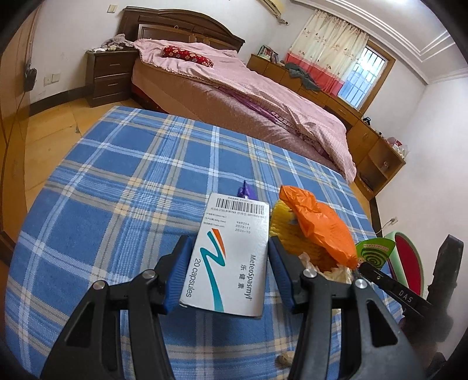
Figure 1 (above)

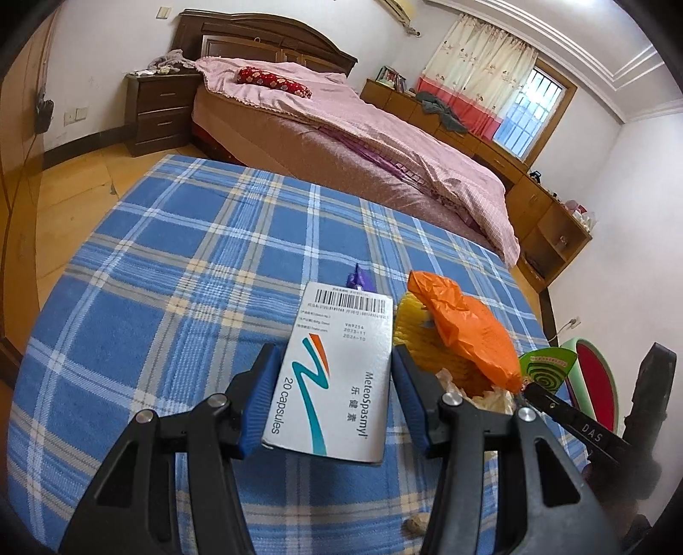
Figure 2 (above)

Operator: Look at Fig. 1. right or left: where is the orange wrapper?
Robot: right
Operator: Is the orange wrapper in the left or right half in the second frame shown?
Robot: right
